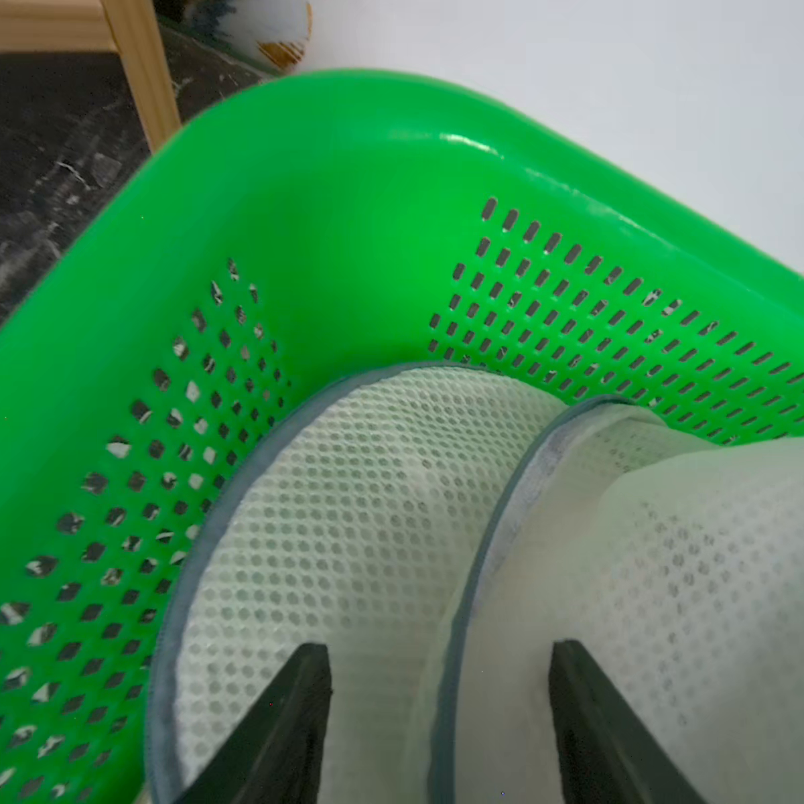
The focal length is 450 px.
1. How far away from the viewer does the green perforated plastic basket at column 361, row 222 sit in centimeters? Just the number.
14.0
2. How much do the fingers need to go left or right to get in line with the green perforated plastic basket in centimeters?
left: 2.7
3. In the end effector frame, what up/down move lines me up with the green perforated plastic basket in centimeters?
up: 7.3
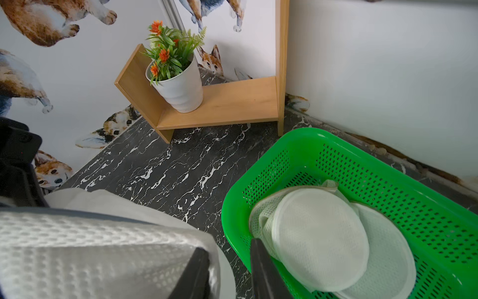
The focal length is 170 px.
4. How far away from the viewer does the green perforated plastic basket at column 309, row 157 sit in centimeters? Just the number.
38.2
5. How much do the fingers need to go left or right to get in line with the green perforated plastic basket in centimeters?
right: 17.4
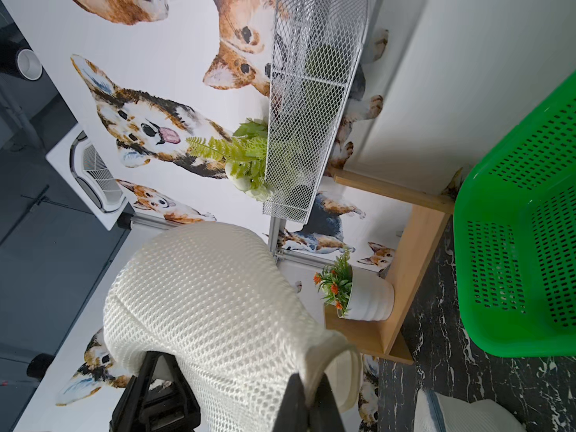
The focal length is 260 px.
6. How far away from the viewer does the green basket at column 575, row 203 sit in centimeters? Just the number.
34.6
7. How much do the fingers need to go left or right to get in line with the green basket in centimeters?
right: 35.1
